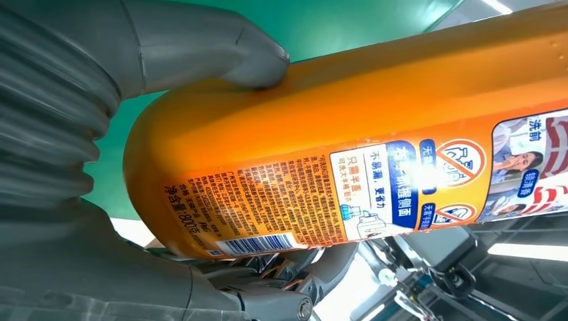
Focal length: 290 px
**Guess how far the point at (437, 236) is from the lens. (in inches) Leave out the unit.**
43.7

